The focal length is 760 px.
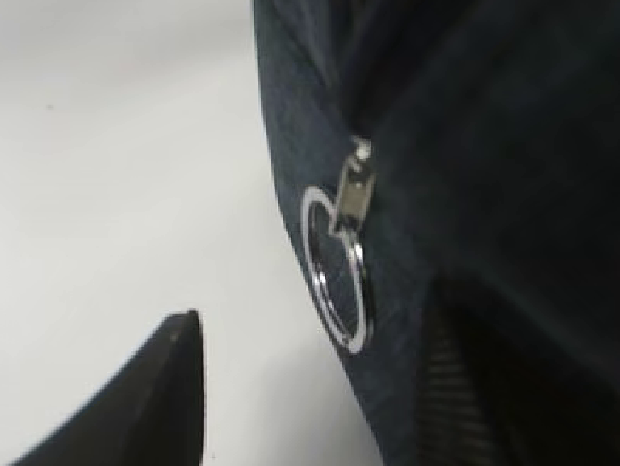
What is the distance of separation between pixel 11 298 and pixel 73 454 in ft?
0.417

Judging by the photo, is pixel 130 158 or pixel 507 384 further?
pixel 130 158

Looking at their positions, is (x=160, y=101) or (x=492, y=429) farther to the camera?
(x=160, y=101)

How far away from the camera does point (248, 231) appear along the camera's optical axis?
20.4cm

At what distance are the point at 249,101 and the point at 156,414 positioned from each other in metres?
0.150

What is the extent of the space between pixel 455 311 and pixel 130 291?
109mm

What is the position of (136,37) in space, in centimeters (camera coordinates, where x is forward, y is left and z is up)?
(23.8, 5.4, 6.1)

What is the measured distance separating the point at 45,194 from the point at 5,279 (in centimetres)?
2.6

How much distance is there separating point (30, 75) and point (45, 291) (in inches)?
2.91

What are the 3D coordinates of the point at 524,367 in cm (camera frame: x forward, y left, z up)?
(9.8, -2.8, -1.7)

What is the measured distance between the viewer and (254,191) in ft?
0.690

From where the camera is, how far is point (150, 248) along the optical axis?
0.202 meters

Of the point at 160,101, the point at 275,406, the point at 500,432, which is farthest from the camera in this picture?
the point at 160,101

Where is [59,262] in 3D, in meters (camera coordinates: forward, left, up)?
(0.200, 0.065, -0.008)

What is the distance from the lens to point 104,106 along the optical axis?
0.739ft

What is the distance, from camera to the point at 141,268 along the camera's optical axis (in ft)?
0.653

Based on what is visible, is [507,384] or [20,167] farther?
[20,167]

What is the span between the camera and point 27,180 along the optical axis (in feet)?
0.698

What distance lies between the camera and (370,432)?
0.177 m

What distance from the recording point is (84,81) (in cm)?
23.0

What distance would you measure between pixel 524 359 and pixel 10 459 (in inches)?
5.05

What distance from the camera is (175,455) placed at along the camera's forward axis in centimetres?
9.9

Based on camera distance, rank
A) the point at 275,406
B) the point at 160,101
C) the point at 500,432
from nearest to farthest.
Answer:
the point at 500,432 < the point at 275,406 < the point at 160,101
